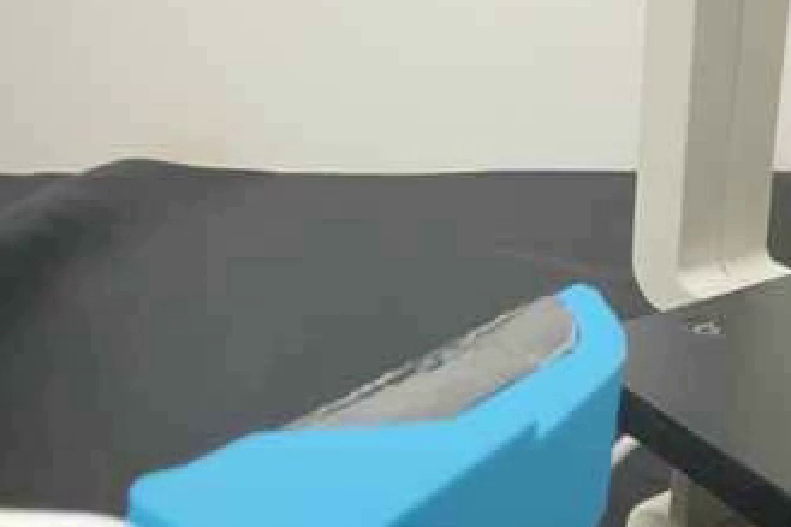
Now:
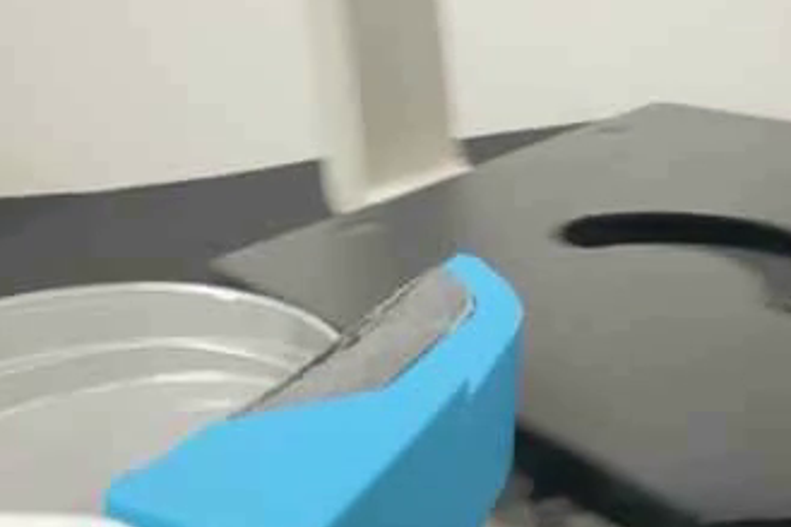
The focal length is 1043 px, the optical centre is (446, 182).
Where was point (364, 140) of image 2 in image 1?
[681, 218]
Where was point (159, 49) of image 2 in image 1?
[370, 45]
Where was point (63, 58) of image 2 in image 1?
[278, 41]
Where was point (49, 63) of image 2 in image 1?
[264, 44]
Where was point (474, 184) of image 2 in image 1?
out of view
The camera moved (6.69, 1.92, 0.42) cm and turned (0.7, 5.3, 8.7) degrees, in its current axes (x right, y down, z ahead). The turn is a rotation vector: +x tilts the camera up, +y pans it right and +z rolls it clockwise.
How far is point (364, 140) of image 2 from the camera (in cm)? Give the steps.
Same point in image 1: (681, 218)
Lens distortion: small
With the camera's turn undone = (681, 218) rotated by (-0.7, -5.3, -8.7) degrees = (585, 202)
Parallax in x = 585 - 364 = 221 px
Pixels from centre = 585 - 446 = 139 px
Depth = (focal length * move right - pixels from centre * move ahead) / parallax = (1043 * 6.69 - 139 * 0.42) / 221 = (6977.67 - 58.38) / 221 = 6919.29 / 221 = 31.3 cm
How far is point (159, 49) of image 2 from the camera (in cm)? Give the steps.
Same point in image 1: (370, 45)
Lens distortion: small
With the camera's turn undone = (370, 45) rotated by (-0.7, -5.3, -8.7) degrees = (253, 77)
Parallax in x = 253 - 159 = 94 px
Pixels from centre = 253 - 446 = -193 px
Depth = (focal length * move right - pixels from centre * move ahead) / parallax = (1043 * 6.69 - (-193) * 0.42) / 94 = (6977.67 - (-81.06)) / 94 = 7058.73 / 94 = 75.1 cm
